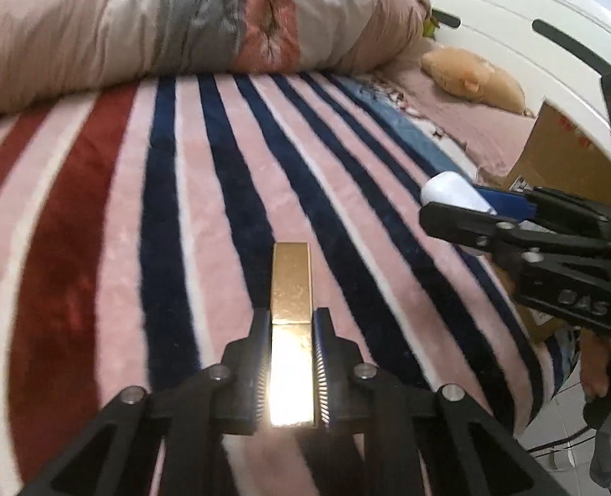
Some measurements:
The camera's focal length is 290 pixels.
If you stretched a string from the point at [85, 74] straight to the point at [340, 388], how long would it be? Answer: 21 inches
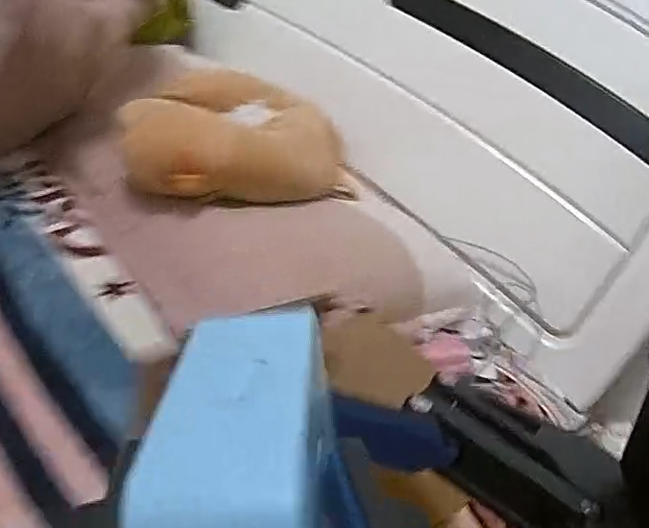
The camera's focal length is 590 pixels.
If you stretched a string from the point at [590, 160] straight to the point at [570, 12], how long would it be? Answer: 9 inches
